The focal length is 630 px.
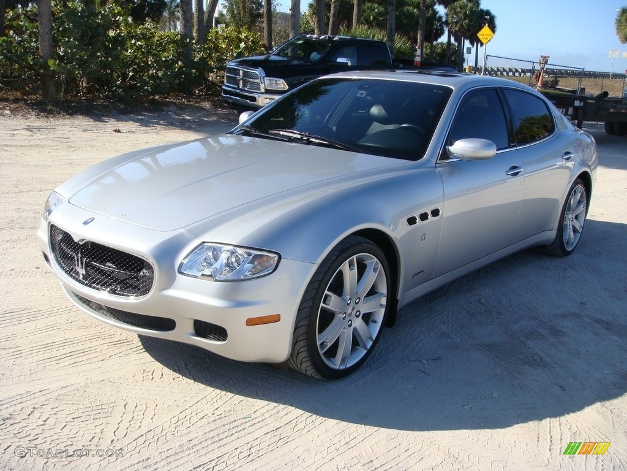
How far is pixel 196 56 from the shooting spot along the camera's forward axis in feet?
49.9

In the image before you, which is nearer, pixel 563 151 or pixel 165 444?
pixel 165 444

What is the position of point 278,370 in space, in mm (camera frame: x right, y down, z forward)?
(-199, 765, 3586)

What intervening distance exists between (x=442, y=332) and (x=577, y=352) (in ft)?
2.81

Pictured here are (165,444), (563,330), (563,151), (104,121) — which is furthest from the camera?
(104,121)

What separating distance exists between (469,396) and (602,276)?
8.84 ft

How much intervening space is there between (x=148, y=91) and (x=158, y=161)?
32.1 ft

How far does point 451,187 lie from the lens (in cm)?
406

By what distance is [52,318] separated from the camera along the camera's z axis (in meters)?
3.97

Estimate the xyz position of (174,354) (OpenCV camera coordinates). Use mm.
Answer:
(-805, 688, 3656)

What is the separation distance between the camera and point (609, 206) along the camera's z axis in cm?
809

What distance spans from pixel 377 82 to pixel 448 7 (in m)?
50.3

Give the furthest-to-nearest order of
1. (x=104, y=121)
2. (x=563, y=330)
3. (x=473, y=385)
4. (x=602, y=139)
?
(x=602, y=139), (x=104, y=121), (x=563, y=330), (x=473, y=385)

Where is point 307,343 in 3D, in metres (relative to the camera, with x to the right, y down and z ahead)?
(-0.03, 0.54, 3.20)

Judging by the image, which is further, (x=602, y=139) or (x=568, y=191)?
(x=602, y=139)

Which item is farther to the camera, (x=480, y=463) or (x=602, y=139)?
(x=602, y=139)

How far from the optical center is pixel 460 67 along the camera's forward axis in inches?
1617

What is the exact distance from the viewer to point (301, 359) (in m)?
3.25

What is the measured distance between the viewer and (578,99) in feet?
48.5

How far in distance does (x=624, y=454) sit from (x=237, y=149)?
2893mm

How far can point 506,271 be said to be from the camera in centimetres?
547

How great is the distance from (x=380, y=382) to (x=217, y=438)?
40.2 inches

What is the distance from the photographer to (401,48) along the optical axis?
86.6 ft
